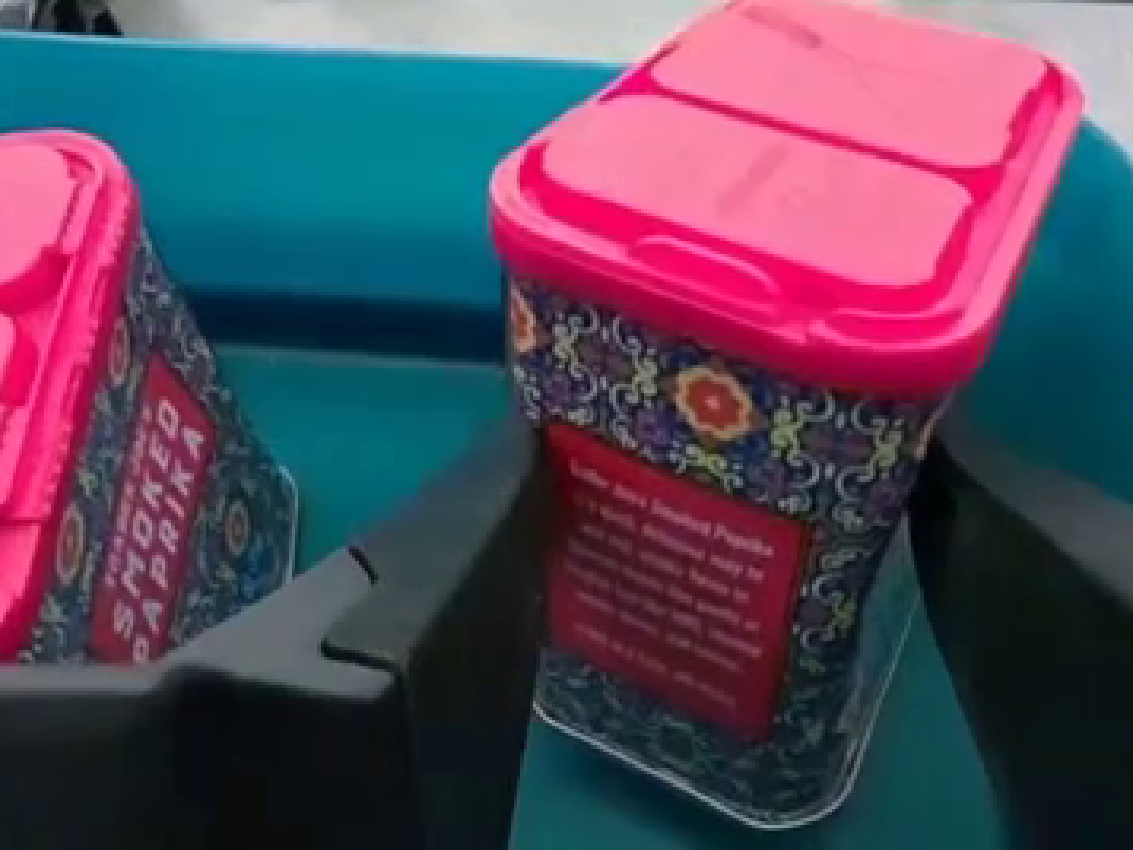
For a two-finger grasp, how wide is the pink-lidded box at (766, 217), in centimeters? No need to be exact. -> Best guess: 4 cm.
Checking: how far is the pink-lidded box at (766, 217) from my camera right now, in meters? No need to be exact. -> I'd say 0.09 m.
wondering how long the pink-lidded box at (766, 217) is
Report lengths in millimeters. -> 100 mm or so.
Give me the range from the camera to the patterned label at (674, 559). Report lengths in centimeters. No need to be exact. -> Maybe 11 cm.
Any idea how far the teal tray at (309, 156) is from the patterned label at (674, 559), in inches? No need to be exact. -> Roughly 3 in in a straight line.
